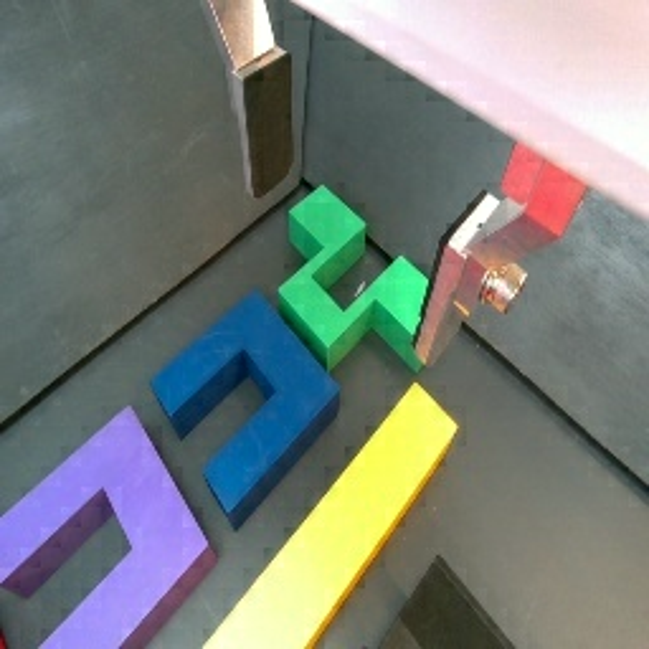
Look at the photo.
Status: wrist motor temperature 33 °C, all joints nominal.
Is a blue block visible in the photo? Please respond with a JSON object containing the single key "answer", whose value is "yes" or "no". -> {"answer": "yes"}
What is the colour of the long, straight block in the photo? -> The long, straight block is yellow.
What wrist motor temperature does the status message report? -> The reported wrist motor temperature is 33 °C.
Would you say the surface at (335, 581) is behind the surface at (72, 186), depth-wise, from the camera's view? Yes or no? -> No.
How far is the green block at (330, 325) from where the picture was taken (cm)? Digits only. -> 31.4
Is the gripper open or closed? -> The gripper is open.
